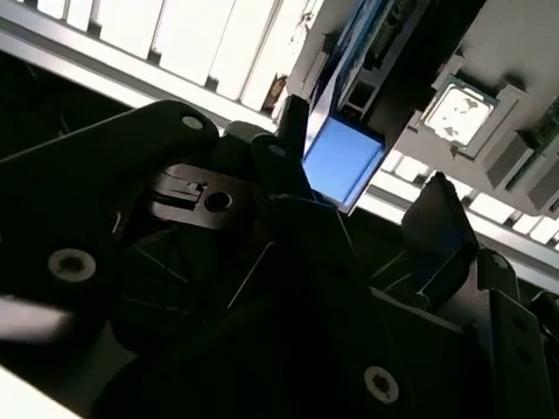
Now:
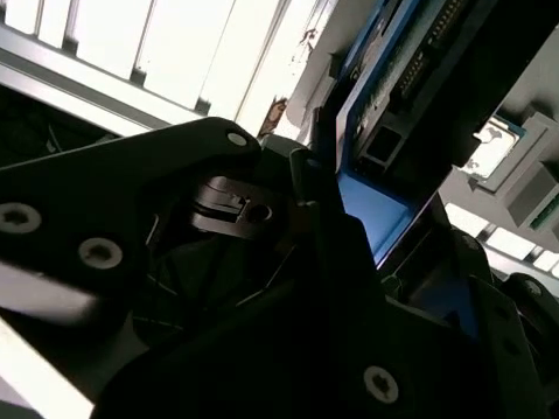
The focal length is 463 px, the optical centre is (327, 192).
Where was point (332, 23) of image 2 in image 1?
[325, 7]
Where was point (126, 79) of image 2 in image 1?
[144, 59]
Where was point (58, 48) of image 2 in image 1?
[84, 31]
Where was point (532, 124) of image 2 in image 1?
[505, 95]
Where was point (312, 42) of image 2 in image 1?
[308, 24]
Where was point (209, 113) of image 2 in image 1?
[217, 89]
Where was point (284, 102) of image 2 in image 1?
[284, 78]
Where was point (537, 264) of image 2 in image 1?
[516, 227]
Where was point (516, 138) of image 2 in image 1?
[491, 108]
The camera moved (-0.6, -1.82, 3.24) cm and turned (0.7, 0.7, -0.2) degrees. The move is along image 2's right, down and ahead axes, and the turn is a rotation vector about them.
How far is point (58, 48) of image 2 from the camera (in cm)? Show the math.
Match in image 1: (84, 31)
Lens distortion: small
With the camera's turn undone = (84, 31) rotated by (-0.7, -0.7, 0.2) degrees = (78, 35)
Shift in x = 78 - 58 = 20 px
Pixels from centre = 78 - 327 = -249 px
Depth = (focal length × move right - pixels from centre × move ahead) / shift = (463 × (-0.6) - (-249) × 3.24) / 20 = (-277.8 - (-806.76)) / 20 = 528.96 / 20 = 26.4 cm
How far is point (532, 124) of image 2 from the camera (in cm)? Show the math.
Match in image 1: (505, 95)
Lens distortion: small
With the camera's turn undone = (505, 95) rotated by (-0.7, -0.7, 0.2) degrees = (498, 102)
Shift in x = 498 - 532 = -34 px
Pixels from centre = 498 - 327 = 171 px
Depth = (focal length × move right - pixels from centre × move ahead) / shift = (463 × (-0.6) - 171 × 3.24) / (-34) = (-277.8 - 554.04) / (-34) = -831.84 / (-34) = 24.5 cm
